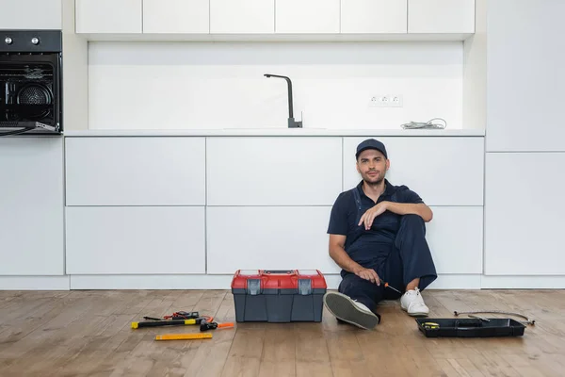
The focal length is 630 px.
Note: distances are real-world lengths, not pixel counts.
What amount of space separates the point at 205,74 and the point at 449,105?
1.70 metres

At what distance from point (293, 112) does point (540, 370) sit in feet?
8.61

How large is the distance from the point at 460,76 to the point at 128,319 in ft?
9.09

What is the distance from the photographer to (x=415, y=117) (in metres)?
4.34

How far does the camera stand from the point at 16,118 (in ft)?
12.5

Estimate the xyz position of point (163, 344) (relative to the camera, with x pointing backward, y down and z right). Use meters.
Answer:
(-2.46, 0.61, -0.47)

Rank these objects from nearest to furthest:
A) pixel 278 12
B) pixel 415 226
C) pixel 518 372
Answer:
pixel 518 372, pixel 415 226, pixel 278 12

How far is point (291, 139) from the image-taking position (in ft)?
12.2

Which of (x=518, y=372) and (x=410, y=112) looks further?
(x=410, y=112)

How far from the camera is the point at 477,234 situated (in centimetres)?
372

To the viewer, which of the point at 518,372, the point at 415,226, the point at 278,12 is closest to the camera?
the point at 518,372

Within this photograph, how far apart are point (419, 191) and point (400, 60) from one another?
1101 mm

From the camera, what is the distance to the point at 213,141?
3.72m

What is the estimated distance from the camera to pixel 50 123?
3715mm

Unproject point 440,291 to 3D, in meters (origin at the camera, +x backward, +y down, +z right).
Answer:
(-3.69, 0.61, 0.93)

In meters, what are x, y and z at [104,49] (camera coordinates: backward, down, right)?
(-4.34, -0.96, -1.24)

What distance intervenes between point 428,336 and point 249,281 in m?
0.82

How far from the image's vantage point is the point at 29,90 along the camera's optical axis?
12.4 feet

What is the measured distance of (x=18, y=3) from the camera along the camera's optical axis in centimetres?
370

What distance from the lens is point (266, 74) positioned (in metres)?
4.18

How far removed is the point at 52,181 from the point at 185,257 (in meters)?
0.91

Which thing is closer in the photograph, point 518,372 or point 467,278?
point 518,372

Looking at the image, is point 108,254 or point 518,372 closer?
point 518,372
